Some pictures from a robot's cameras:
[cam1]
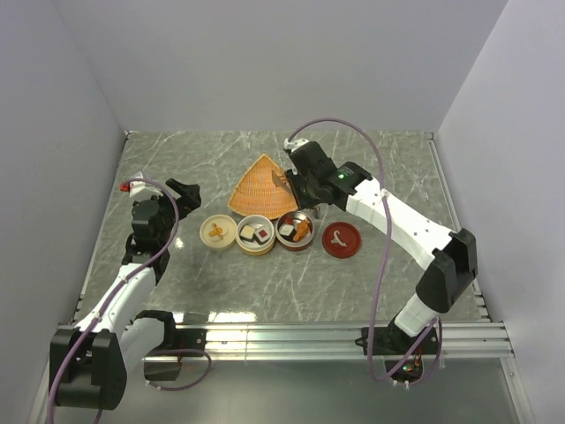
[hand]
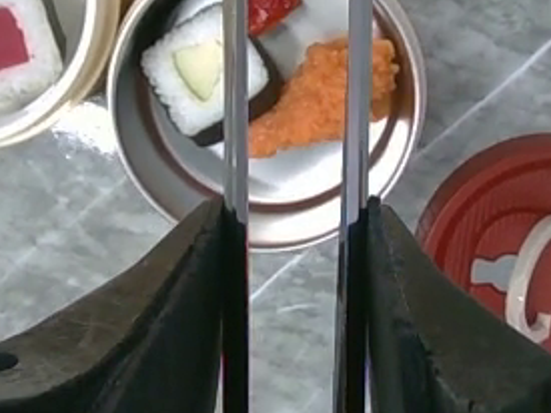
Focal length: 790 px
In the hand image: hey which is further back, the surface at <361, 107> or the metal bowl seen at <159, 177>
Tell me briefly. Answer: The metal bowl seen at <159, 177>, by depth.
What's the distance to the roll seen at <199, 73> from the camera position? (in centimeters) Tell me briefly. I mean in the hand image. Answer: 28.9cm or so.
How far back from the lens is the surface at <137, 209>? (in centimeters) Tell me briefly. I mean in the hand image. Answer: Roughly 34.7cm.
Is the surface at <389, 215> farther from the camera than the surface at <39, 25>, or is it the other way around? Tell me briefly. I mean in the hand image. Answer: The surface at <39, 25>, by depth.
